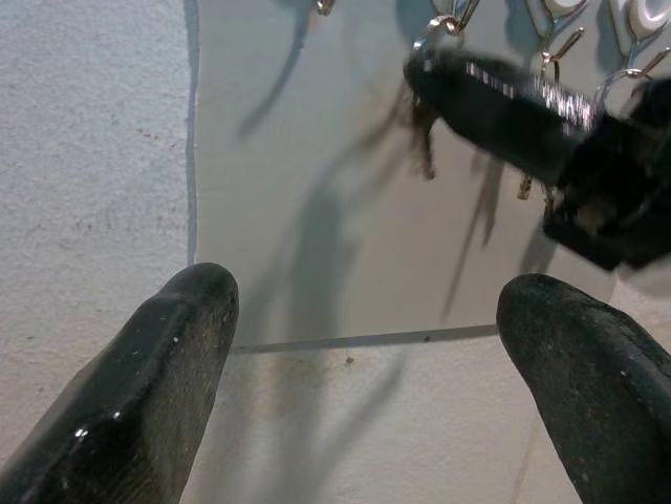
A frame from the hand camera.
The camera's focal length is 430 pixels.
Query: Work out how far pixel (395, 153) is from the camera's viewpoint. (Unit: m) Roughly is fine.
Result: Approx. 0.22 m
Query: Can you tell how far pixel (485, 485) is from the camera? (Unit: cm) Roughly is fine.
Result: Approx. 35 cm
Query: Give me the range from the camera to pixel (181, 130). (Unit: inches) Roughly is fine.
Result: Approx. 7 in
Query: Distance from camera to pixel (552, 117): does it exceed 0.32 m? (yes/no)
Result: No
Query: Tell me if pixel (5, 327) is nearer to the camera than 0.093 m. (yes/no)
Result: No
